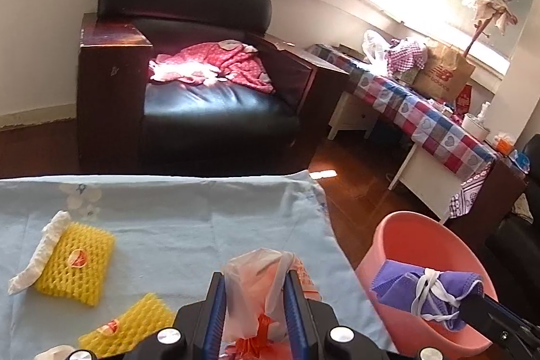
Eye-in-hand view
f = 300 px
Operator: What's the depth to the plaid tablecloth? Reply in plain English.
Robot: The plaid tablecloth sits 43.8 in from the camera.
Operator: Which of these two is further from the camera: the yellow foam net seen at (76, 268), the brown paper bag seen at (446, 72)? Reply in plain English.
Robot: Between the yellow foam net seen at (76, 268) and the brown paper bag seen at (446, 72), the greater distance from the camera belongs to the brown paper bag.
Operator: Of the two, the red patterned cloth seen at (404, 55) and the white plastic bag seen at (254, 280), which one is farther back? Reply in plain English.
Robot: Between the red patterned cloth seen at (404, 55) and the white plastic bag seen at (254, 280), the more distant from the lens is the red patterned cloth.
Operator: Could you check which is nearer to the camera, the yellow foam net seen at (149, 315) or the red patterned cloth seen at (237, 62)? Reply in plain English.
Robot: Looking at the yellow foam net seen at (149, 315) and the red patterned cloth seen at (237, 62), what sits nearer the lens is the yellow foam net.
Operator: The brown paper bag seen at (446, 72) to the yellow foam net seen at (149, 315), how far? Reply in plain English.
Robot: The distance separating the brown paper bag seen at (446, 72) and the yellow foam net seen at (149, 315) is roughly 74.0 in.
